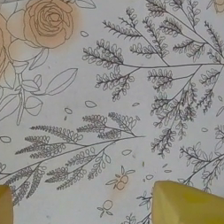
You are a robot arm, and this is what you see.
Give me the range from the camera to the spot at column 206, row 36. Round it. Write numbers in words. -> Twenty-two centimetres
The spot at column 10, row 222 or the spot at column 68, row 196: which one is farther away from the camera? -> The spot at column 68, row 196
Depth to the spot at column 6, row 147, please. Round it. Write numbers in words. -> Sixteen centimetres
I'd like the distance from the camera to the spot at column 51, row 150. Round it. Write numbers in words. -> Eighteen centimetres
need distance the spot at column 51, row 150 to the spot at column 65, row 34
Round it. Write numbers in words. -> Six centimetres
How far from the camera would you say the spot at column 65, row 34 is? Round it. Write numbers in words. -> Seventeen centimetres
